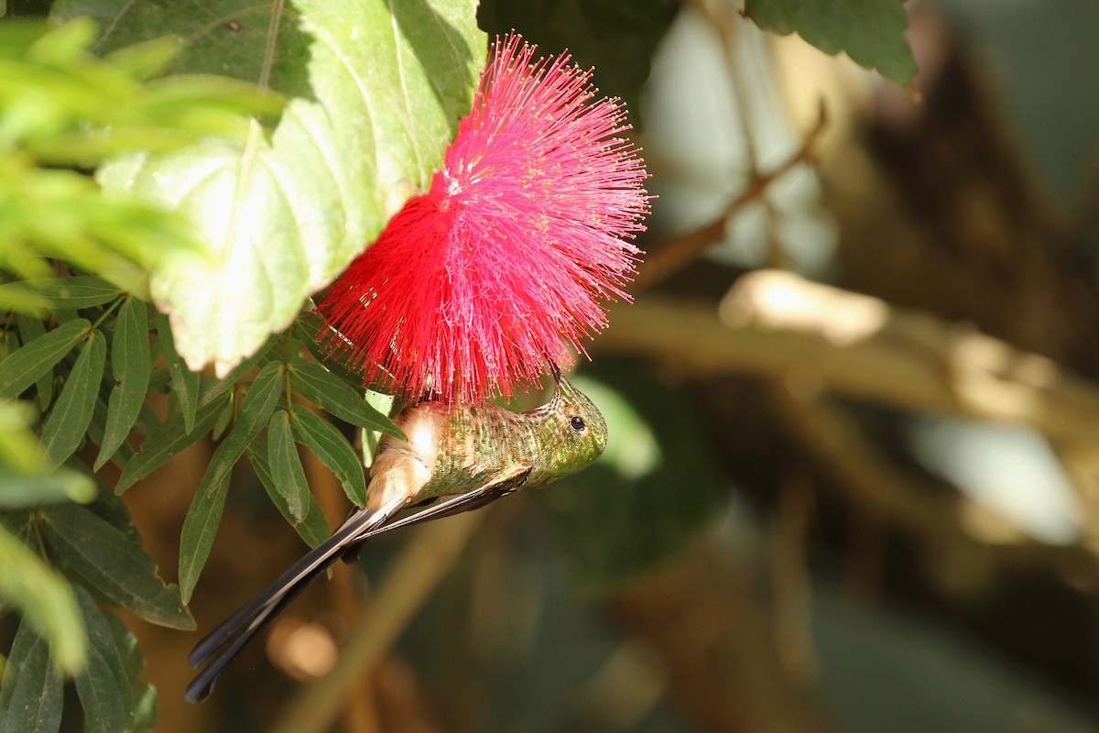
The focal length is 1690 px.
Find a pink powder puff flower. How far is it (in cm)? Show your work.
Pixel: (499, 240)
Edge pixels: (394, 388), (604, 98)
Span in the image = sqrt((604 - 394)^2 + (388 - 98)^2) = 358 px
Physical span ≈ 9.0 cm
Depth = focal length * physical span / span in the image = 1690 * 9.0 / 358 = 42.5 cm
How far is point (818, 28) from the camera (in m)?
0.520
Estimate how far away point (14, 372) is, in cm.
37.7
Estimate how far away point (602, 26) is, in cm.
54.3
